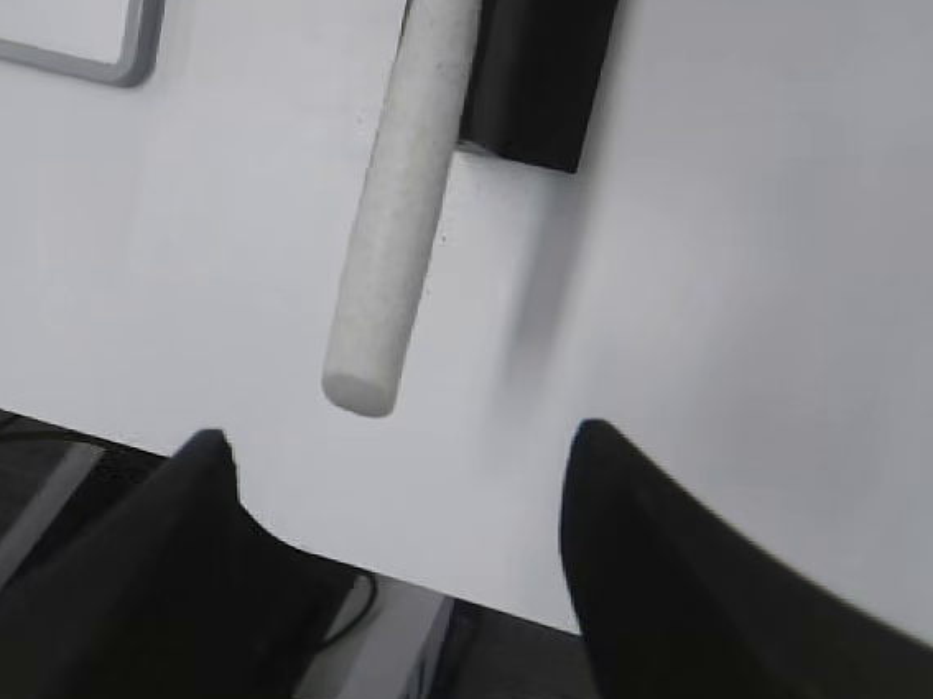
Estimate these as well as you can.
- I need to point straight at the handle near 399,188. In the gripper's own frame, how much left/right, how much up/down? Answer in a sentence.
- In gripper coordinates, pointing the fingers straight at the handle near 399,188 calls for a shift of 0.1 centimeters to the right and 2.6 centimeters up.
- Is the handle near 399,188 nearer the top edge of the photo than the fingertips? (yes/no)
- Yes.
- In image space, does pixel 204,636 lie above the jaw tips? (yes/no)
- No.
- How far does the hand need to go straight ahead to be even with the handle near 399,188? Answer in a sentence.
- Along the tool axis, the handle near 399,188 sits beyond the tool tip by 7.5 centimeters.
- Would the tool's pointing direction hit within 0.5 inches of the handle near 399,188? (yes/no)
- no
